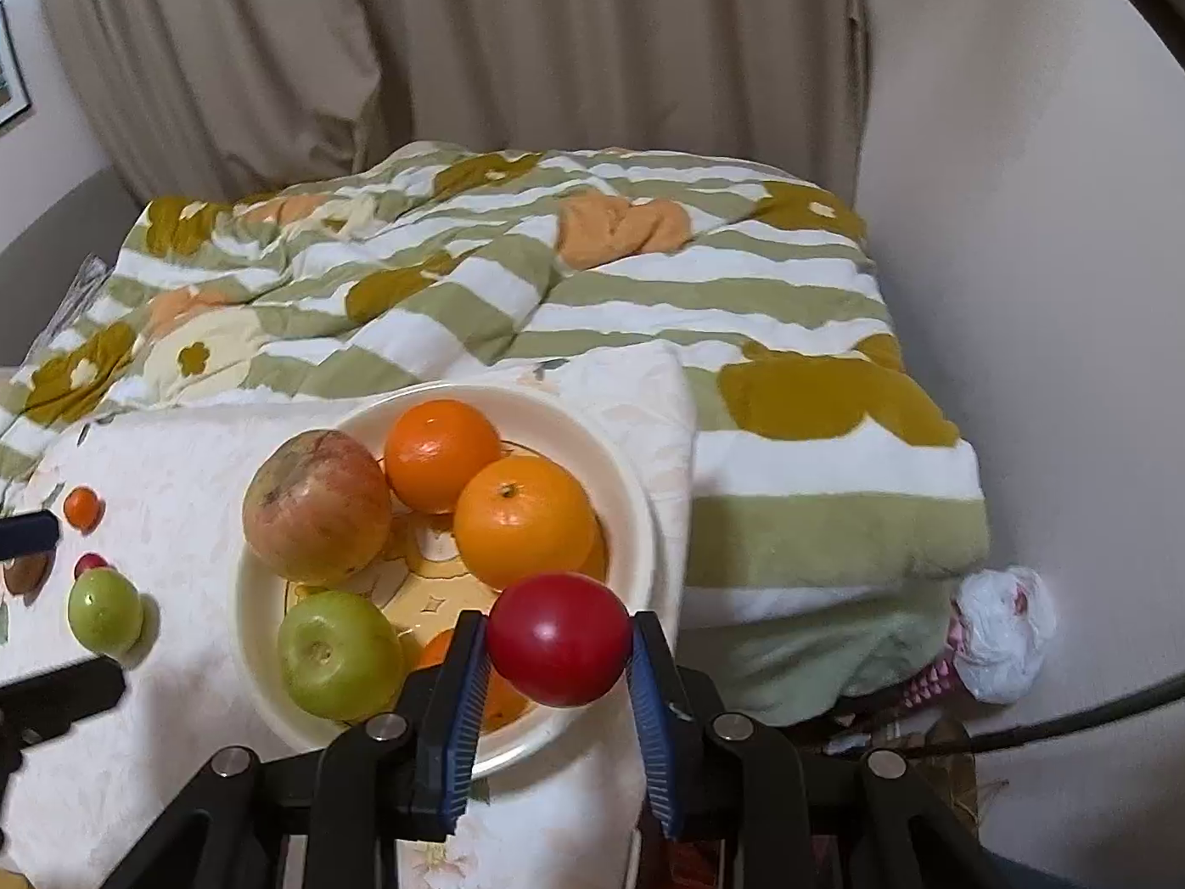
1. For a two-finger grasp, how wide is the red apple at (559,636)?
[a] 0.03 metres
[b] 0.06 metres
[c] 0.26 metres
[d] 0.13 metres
a
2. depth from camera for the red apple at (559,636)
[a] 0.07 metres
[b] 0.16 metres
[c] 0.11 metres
c
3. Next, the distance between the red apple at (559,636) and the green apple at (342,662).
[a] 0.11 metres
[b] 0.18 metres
a
